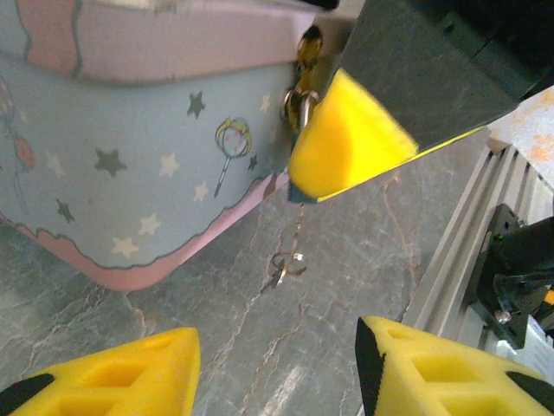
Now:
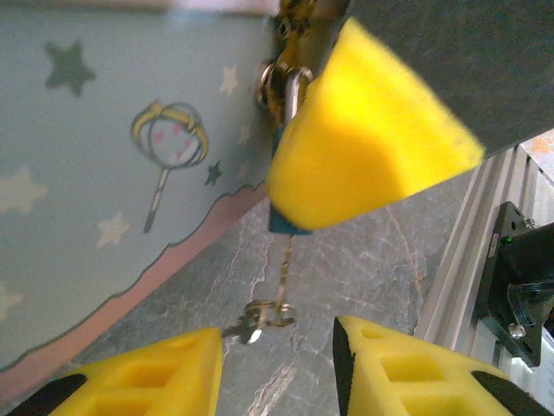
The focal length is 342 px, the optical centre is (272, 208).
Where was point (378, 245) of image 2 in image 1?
[377, 235]
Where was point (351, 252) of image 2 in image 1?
[352, 240]
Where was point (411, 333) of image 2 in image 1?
[405, 312]
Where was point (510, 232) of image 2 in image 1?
[502, 231]
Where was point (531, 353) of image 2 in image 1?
[515, 336]
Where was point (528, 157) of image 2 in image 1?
[528, 164]
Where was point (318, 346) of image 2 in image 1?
[322, 313]
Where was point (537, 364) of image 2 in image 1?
[522, 347]
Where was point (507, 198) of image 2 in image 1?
[503, 200]
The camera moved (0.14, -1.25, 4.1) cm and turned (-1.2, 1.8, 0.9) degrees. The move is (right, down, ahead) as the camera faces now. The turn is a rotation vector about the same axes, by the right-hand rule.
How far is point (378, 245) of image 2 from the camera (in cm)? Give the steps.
Same point in image 1: (377, 235)
Lens distortion: small
Without the rotation = (377, 235) rotated by (1.2, -1.8, -0.9) degrees = (366, 226)
Parallax in y = 226 - 245 = -19 px
Pixels from centre = 226 - 208 = 18 px
Depth = (focal length * move down - pixels from centre * move ahead) / parallax = (342 * (-1.25) - 18 * 4.1) / (-19) = (-427.5 - 73.8) / (-19) = -501.3 / (-19) = 26.4 cm
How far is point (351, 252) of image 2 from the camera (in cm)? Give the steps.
Same point in image 1: (352, 240)
Lens distortion: small
Without the rotation = (352, 240) rotated by (1.2, -1.8, -0.9) degrees = (341, 231)
Parallax in y = 231 - 252 = -21 px
Pixels from centre = 231 - 208 = 23 px
Depth = (focal length * move down - pixels from centre * move ahead) / parallax = (342 * (-1.25) - 23 * 4.1) / (-21) = (-427.5 - 94.3) / (-21) = -521.8 / (-21) = 24.8 cm
